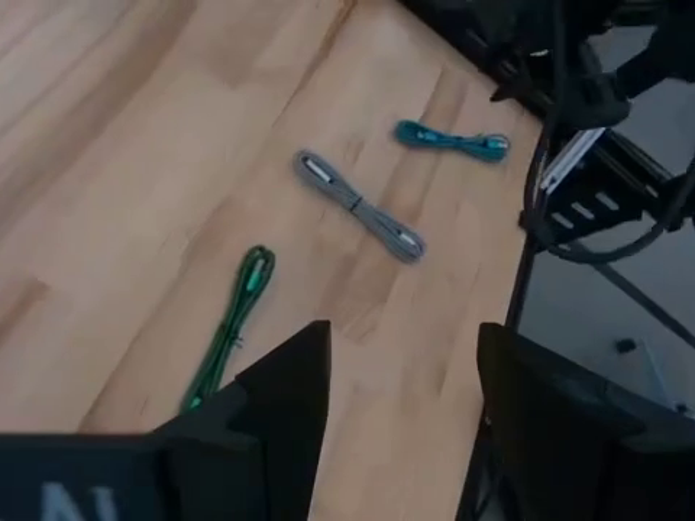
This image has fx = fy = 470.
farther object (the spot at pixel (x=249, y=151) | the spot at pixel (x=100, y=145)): the spot at pixel (x=249, y=151)
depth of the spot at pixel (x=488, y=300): 21.3 inches
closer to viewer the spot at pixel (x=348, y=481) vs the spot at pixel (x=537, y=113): the spot at pixel (x=348, y=481)
